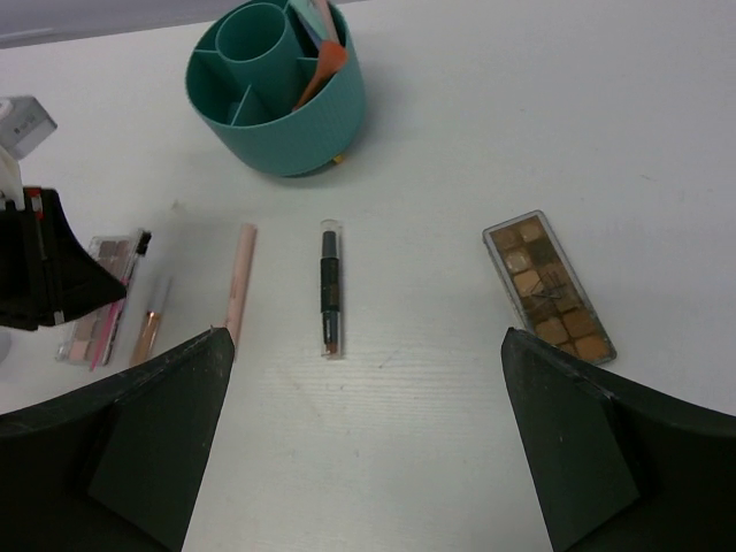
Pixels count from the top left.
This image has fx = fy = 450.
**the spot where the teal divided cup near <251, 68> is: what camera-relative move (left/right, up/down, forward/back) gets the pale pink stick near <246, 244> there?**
Right by 2 centimeters, up by 13 centimeters, back by 7 centimeters

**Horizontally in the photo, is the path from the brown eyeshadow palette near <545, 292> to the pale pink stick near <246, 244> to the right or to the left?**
Left

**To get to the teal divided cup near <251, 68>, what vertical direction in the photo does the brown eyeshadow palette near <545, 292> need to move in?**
Up

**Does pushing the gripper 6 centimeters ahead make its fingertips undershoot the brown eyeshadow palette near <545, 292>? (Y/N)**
Y

